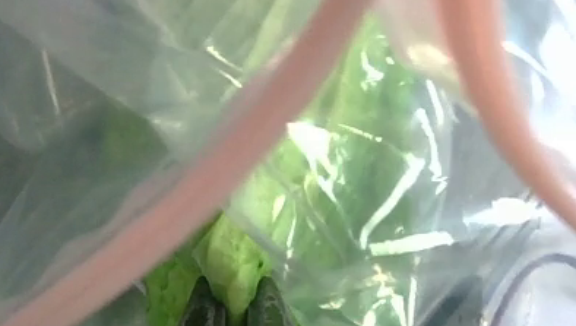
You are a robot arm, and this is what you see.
- depth to the spot at (160, 65): 16.1 centimeters
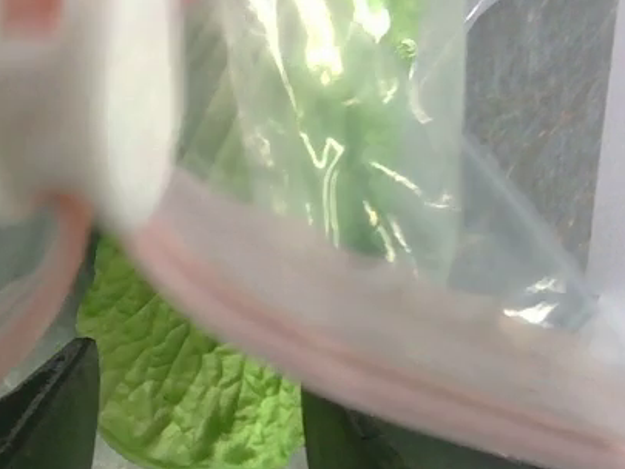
- depth to the spot at (193, 375): 15.9 centimeters
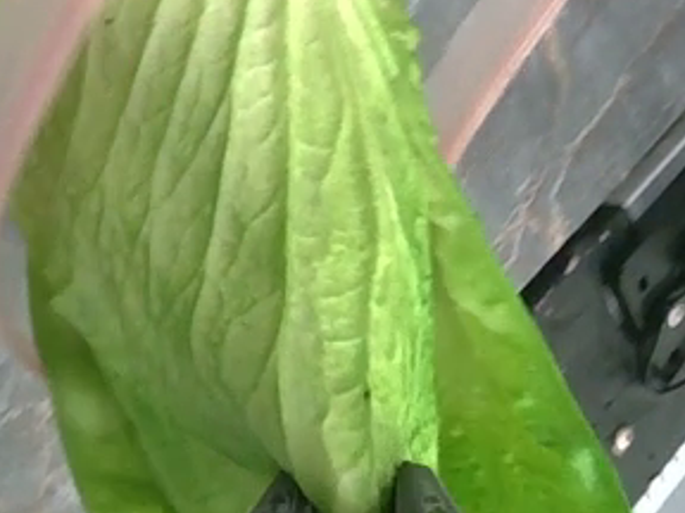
- depth to the spot at (388, 165): 14.1 centimeters
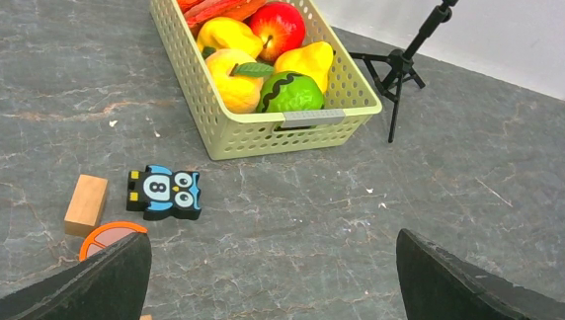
- depth to the spot at (155, 78): 52.4 centimeters
